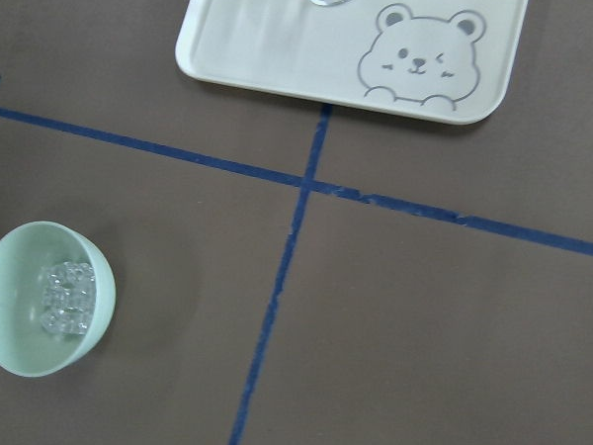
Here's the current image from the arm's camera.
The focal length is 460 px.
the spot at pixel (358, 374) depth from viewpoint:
37.2 cm
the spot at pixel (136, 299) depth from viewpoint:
44.1 cm
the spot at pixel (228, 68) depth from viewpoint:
44.7 cm
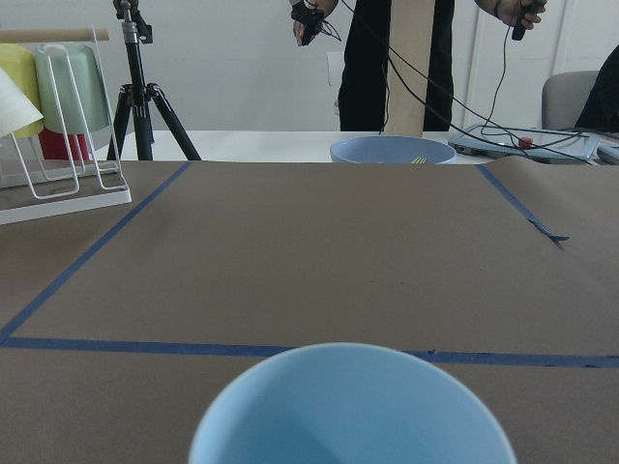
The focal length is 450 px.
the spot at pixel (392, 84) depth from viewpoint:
112.3 cm
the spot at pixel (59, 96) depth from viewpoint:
45.7 cm
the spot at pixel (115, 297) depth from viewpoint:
32.4 cm
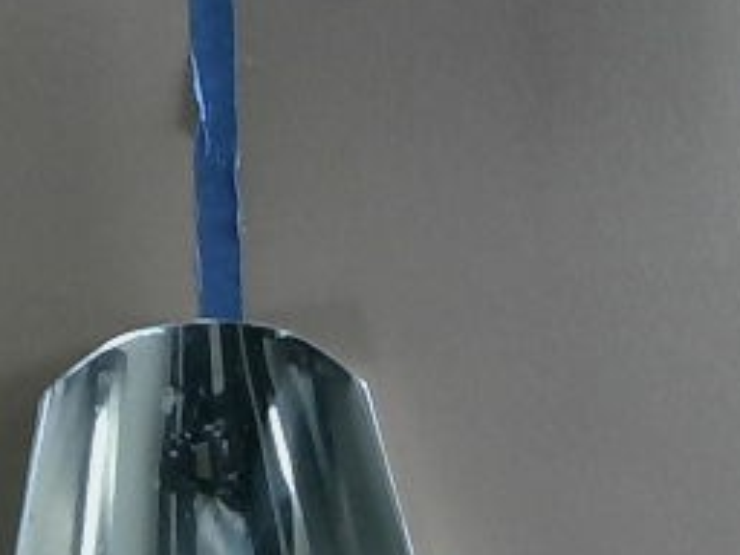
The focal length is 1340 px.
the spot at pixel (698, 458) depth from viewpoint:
31.1 cm
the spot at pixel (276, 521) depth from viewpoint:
29.0 cm
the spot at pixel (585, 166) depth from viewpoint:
30.7 cm
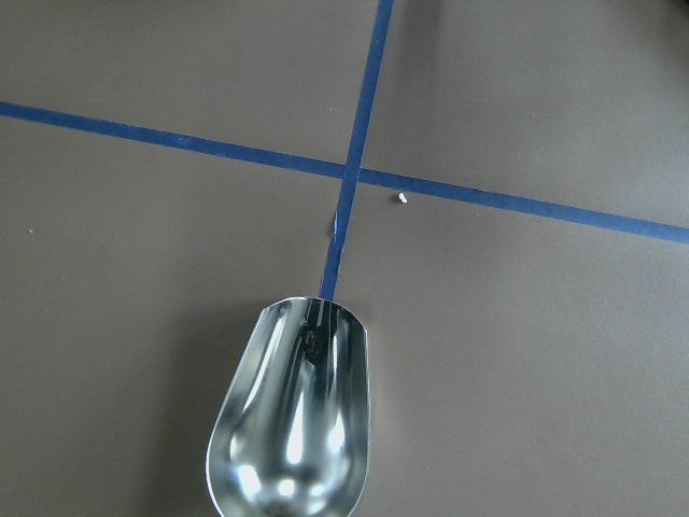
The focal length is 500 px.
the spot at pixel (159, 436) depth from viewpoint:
34.3 cm
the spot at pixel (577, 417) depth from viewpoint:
33.3 cm
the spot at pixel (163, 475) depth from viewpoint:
34.1 cm
